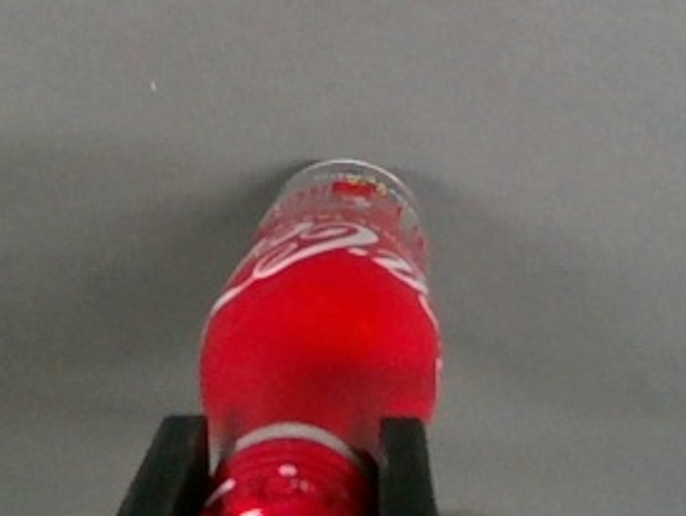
### So how far away from us is the surface at (371, 26) in this picture, in millimeters? Format: JSON
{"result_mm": 318}

### So how far away from us is the surface at (58, 276) in this picture, in millimeters? Format: JSON
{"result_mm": 340}

### So how far away from us is the surface at (209, 351) in this picture, in millimeters? Format: JSON
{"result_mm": 188}

### So how far away from us is the coke bottle at (316, 351) in this picture, in millimeters? Format: JSON
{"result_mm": 173}

### So how far away from us is the surface at (557, 509) in this picture, in millimeters? Format: JSON
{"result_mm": 373}

### So how far away from us is the surface at (654, 8) in this picture, in millimeters? Format: JSON
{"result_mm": 319}

